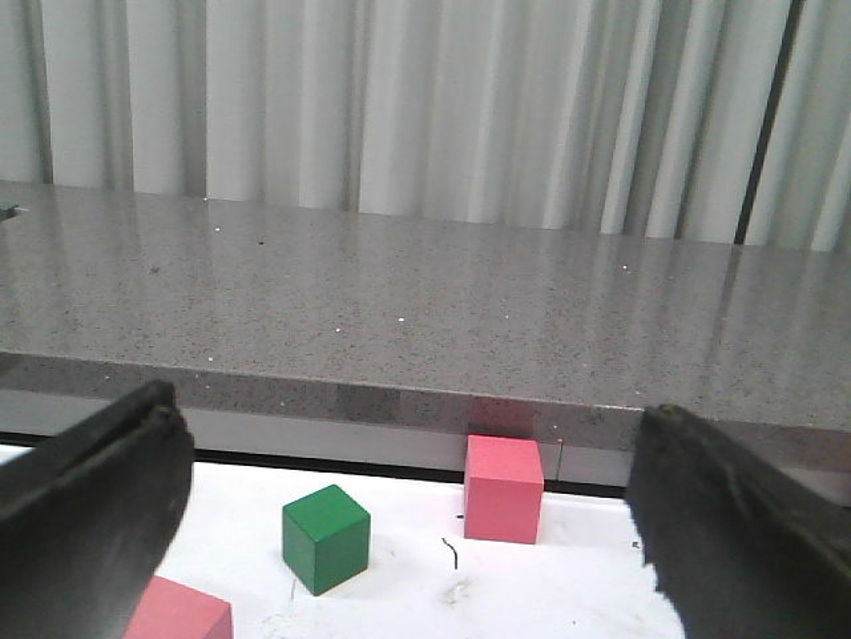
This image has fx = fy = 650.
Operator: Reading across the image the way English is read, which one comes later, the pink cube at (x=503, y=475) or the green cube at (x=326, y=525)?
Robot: the pink cube
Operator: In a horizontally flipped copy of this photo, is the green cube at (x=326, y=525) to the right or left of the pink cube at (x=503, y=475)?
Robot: right
